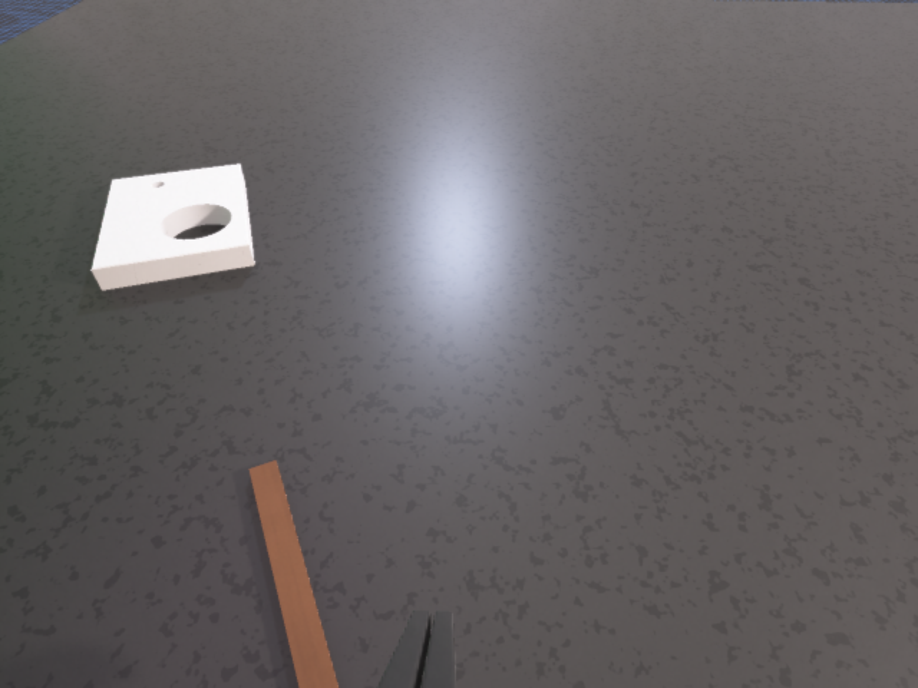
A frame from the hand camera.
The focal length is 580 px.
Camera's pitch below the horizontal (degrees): 43 deg
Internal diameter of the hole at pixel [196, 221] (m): 0.032 m
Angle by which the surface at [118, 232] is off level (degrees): 0 deg
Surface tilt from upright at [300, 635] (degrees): 90 deg
